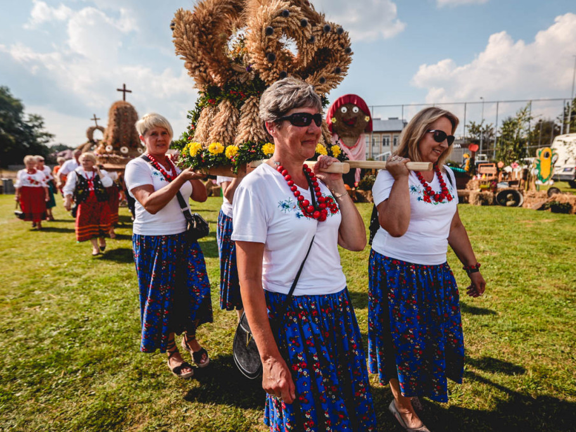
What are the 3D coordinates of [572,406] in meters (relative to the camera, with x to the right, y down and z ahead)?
(2.32, 1.56, 2.52)

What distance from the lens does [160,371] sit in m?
3.21

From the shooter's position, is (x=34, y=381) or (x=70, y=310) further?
(x=70, y=310)

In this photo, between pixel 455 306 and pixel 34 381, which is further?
pixel 34 381

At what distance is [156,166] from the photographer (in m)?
2.87

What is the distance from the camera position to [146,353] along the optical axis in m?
3.51

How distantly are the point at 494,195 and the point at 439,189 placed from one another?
41.1ft

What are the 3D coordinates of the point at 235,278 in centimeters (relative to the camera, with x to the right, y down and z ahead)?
(-55, 66, 341)

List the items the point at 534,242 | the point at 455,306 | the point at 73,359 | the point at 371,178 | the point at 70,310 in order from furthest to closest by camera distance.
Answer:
the point at 371,178 → the point at 534,242 → the point at 70,310 → the point at 73,359 → the point at 455,306

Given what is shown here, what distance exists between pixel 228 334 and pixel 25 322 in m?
2.73

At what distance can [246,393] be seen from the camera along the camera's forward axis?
286cm

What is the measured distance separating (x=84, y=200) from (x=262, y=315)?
7084mm

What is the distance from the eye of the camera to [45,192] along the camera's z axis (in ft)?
34.5

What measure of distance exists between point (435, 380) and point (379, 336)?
48cm

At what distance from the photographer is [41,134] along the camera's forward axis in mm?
53798

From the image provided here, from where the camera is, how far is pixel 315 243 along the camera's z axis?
161cm

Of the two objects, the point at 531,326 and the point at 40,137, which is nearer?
the point at 531,326

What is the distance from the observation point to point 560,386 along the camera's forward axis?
2.74 metres

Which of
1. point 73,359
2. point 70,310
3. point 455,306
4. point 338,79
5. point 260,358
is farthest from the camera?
point 70,310

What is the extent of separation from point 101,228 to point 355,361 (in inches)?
281

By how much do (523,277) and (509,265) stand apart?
585mm

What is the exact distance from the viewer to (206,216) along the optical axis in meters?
10.8

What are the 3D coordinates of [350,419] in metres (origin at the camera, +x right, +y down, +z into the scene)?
(0.33, 1.06, 1.65)
